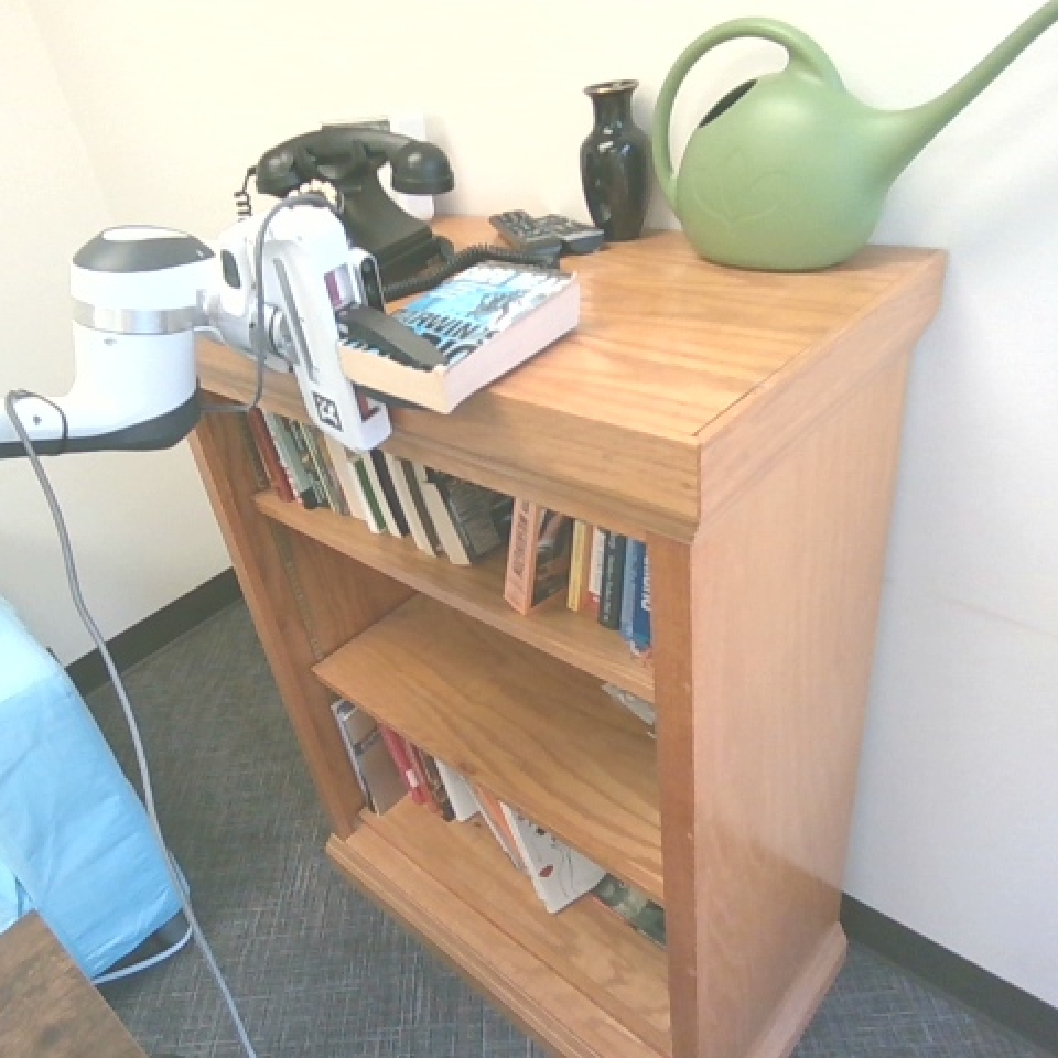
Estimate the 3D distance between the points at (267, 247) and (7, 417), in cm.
22.4
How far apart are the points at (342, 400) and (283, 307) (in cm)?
8.5
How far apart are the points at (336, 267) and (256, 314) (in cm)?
8.7
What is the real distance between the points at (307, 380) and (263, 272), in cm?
9.9
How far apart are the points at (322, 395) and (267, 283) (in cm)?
10.4
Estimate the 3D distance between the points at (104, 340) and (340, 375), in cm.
18.6
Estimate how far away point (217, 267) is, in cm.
71.9
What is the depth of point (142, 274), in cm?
66.7
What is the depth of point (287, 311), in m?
0.687
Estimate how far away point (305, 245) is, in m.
0.613
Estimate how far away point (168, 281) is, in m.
0.681
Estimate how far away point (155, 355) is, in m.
0.696
